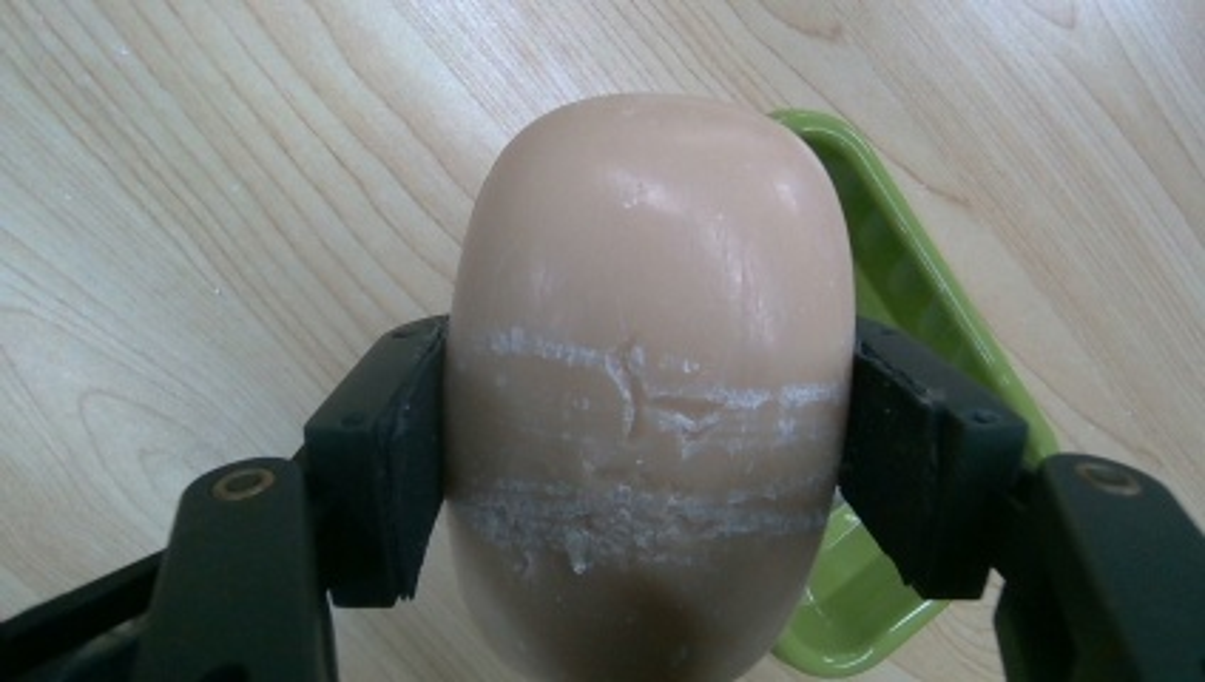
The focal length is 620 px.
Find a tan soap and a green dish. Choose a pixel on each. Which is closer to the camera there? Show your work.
Tan soap: at (649, 336), depth ~ 7.5 cm
Green dish: at (859, 615), depth ~ 17.0 cm
Compare the depths: 7.5 < 17.0
Closer to the camera: tan soap
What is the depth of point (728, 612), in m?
0.082
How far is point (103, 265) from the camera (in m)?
0.161
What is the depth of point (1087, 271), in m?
0.199
